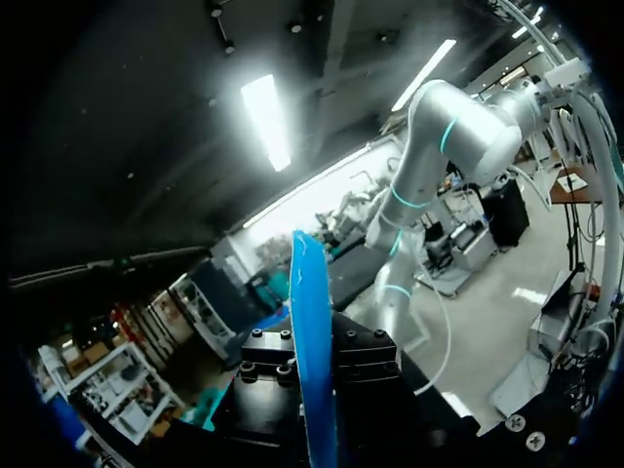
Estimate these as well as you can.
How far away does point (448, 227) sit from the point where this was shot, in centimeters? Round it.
171 cm
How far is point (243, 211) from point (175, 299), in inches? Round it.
100 in
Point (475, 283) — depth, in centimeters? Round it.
139 cm
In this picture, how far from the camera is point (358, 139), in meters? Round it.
4.08 m
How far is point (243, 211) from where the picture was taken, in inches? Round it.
178 in
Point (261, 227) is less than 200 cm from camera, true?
no
